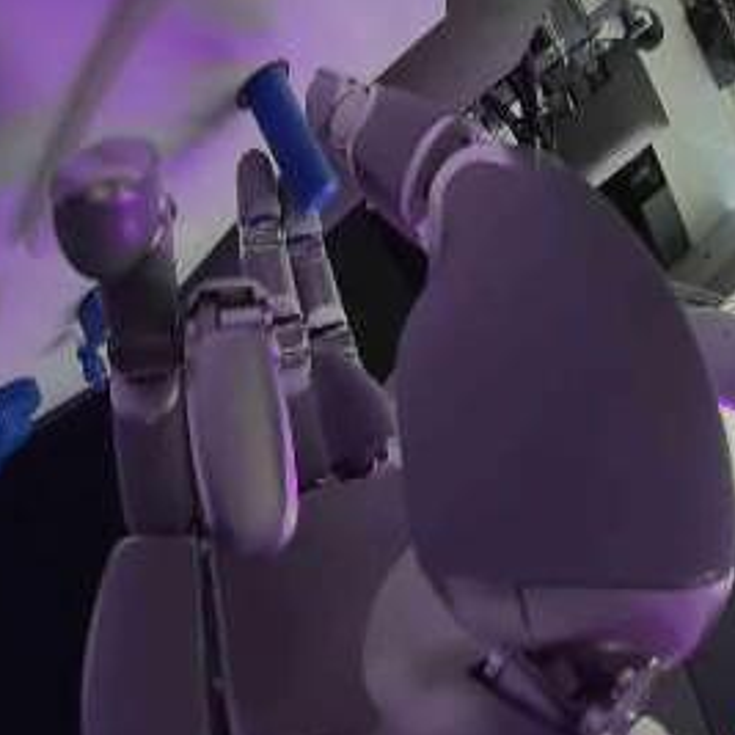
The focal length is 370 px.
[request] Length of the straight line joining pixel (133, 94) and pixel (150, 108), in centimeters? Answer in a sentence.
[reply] distance from pixel (133, 94) to pixel (150, 108) is roughly 1.0 cm
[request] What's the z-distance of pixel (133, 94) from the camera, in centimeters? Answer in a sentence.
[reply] Looking through the camera, pixel (133, 94) is about 7.5 cm away.
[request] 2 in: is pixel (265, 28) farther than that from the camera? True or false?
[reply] true
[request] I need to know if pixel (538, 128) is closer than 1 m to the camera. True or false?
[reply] true
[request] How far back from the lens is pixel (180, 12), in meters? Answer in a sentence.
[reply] Looking through the camera, pixel (180, 12) is about 0.064 m away.
